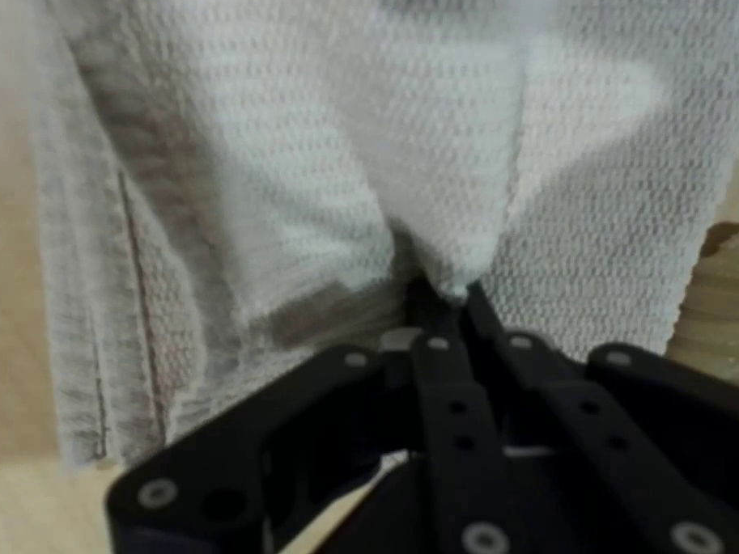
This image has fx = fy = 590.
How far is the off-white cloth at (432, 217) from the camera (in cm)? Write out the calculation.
True size ≈ 17.5 cm
Opposite edges: (40, 217), (711, 217)
Apparent size = 711 - 40 = 671 px
Distance from the camera = focal length × true size / apparent size = 590 × 17.5 / 671 = 15.4 cm
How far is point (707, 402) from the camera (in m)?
0.11
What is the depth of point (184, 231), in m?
0.15
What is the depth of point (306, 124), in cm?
14.3
